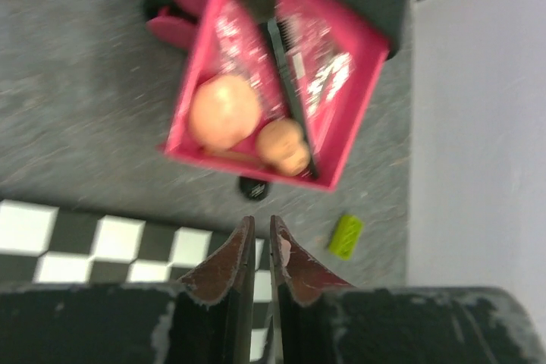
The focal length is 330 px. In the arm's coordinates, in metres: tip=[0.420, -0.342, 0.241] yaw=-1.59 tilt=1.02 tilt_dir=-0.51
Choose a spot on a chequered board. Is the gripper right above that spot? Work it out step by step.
Chequered board: at (47, 244)
Going straight down, the gripper lands at: (127, 197)
Error right in the picture ≈ -0.070 m
Error up in the picture ≈ -0.031 m
Picture right, in the arm's axes = (cos(yaw), sin(yaw)) = (cos(-1.59), sin(-1.59)) = (-0.019, -1.000)
Picture up, in the arm's axes = (-sin(yaw), cos(yaw)) = (1.000, -0.019)
Move = error right × picture right + error up × picture up = -0.070 × (-0.019, -1.000) + (-0.031) × (1.000, -0.019) = (-0.030, 0.071) m
New position = tip + move = (0.420, -0.342) + (-0.030, 0.071) = (0.390, -0.271) m
Length of the move = √((-0.030)² + 0.071²) = 0.077 m
Lined up (within 0.02 m)? 0.077 ≥ 0.02, so no
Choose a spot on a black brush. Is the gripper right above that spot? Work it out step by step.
Black brush: at (277, 32)
Going straight down, the gripper lands at: (127, 197)
Error right in the picture ≈ 0.078 m
Error up in the picture ≈ 0.135 m
Picture right, in the arm's axes = (cos(yaw), sin(yaw)) = (cos(-1.59), sin(-1.59)) = (-0.019, -1.000)
Picture up, in the arm's axes = (-sin(yaw), cos(yaw)) = (1.000, -0.019)
Move = error right × picture right + error up × picture up = 0.078 × (-0.019, -1.000) + 0.135 × (1.000, -0.019) = (0.134, -0.081) m
New position = tip + move = (0.420, -0.342) + (0.134, -0.081) = (0.554, -0.423) m
Length of the move = √(0.134² + (-0.081)²) = 0.157 m
Lined up (within 0.02 m)? 0.157 ≥ 0.02, so no
